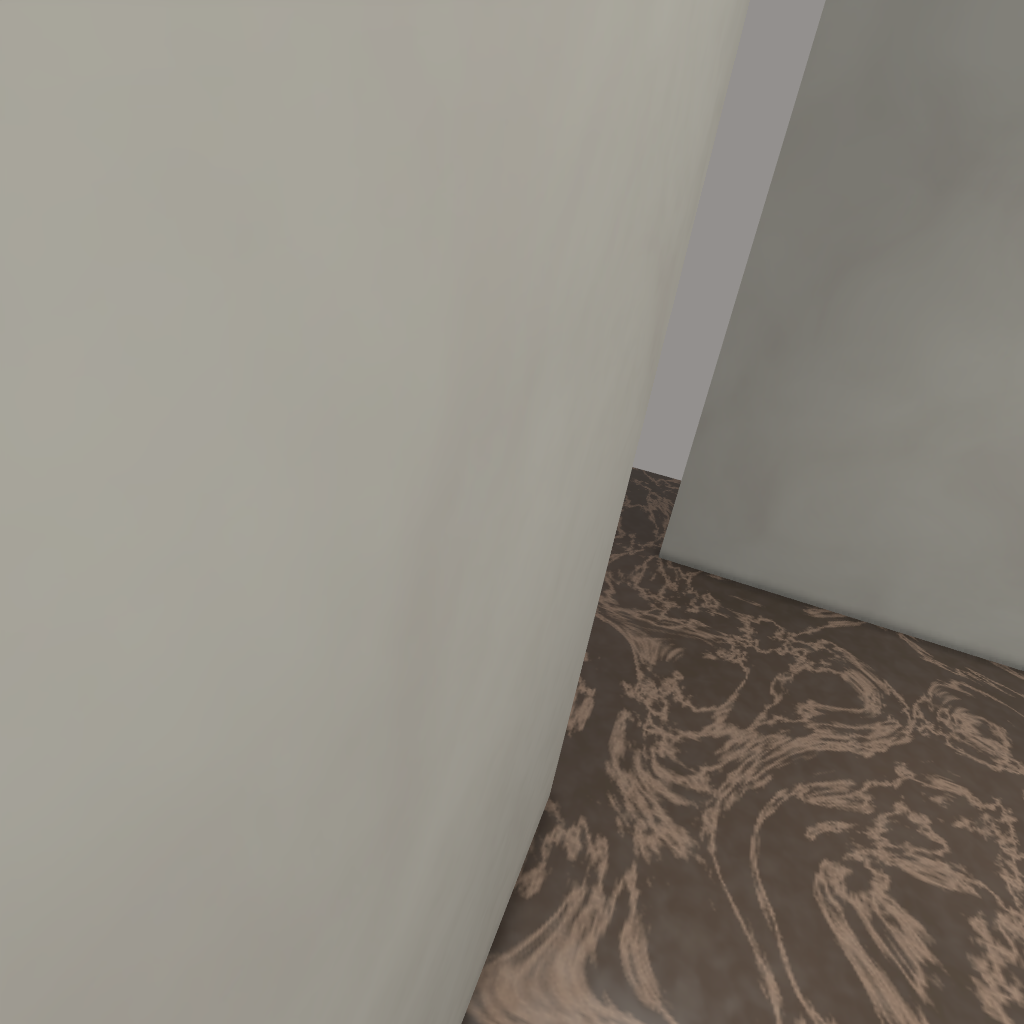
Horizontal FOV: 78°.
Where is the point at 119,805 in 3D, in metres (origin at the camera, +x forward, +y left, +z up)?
(0.121, 0.076, -0.057)

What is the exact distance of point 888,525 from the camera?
1733mm

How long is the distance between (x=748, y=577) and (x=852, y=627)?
31.7cm

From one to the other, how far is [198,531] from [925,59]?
1.761 meters

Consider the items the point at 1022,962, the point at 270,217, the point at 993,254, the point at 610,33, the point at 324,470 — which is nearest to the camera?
the point at 270,217

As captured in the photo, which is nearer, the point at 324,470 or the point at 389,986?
the point at 324,470

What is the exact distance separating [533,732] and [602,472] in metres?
0.305

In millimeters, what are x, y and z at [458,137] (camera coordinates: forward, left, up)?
(167, 14, 100)

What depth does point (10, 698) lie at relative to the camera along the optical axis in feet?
0.305

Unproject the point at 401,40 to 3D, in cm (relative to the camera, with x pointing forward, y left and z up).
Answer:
(13.3, 2.3, 10.0)

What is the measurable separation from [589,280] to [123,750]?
0.306 m

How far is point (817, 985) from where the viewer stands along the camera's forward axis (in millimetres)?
1012

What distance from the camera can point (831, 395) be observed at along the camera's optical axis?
1.640m

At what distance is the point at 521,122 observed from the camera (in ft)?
0.661

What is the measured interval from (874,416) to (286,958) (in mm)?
1781

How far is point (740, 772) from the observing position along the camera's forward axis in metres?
1.351

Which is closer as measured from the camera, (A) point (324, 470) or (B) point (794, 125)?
(A) point (324, 470)

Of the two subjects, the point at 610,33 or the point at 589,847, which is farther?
the point at 589,847

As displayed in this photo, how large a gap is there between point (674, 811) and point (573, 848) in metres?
0.231

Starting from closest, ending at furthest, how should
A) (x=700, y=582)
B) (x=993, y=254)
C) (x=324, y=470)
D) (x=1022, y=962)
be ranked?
1. (x=324, y=470)
2. (x=1022, y=962)
3. (x=993, y=254)
4. (x=700, y=582)

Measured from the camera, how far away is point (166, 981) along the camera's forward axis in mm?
154

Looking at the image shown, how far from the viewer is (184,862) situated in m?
0.147

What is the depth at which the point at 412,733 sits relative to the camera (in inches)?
11.13
